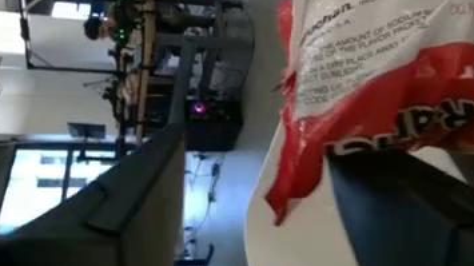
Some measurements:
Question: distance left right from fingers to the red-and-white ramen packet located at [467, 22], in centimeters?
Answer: right by 3.4

